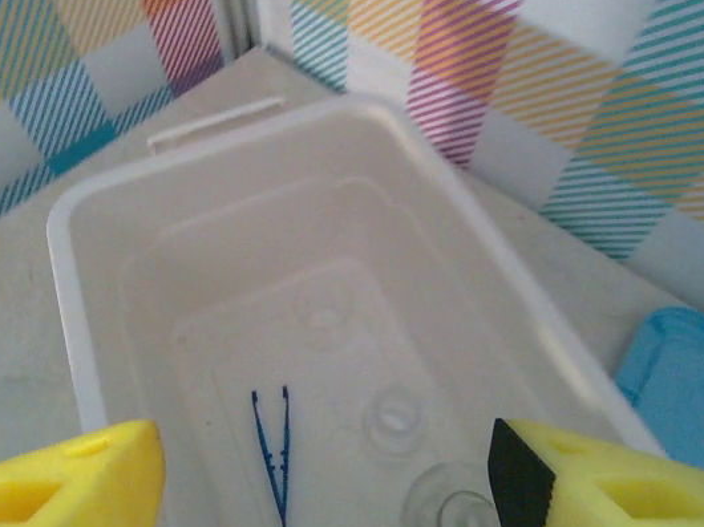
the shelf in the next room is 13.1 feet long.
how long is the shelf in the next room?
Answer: the shelf in the next room is 13.1 feet long.
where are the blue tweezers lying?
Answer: inside the white plastic tub
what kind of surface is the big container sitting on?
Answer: a pale, flat surface
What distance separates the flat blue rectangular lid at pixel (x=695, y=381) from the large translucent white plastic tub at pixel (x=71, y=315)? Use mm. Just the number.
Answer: 456
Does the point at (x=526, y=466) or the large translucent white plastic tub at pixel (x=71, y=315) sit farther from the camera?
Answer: large translucent white plastic tub at pixel (x=71, y=315)
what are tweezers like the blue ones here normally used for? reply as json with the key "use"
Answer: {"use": "picking up small things"}
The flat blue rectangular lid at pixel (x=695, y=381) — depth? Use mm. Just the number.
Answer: 431
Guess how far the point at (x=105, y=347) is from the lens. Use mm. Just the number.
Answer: 277
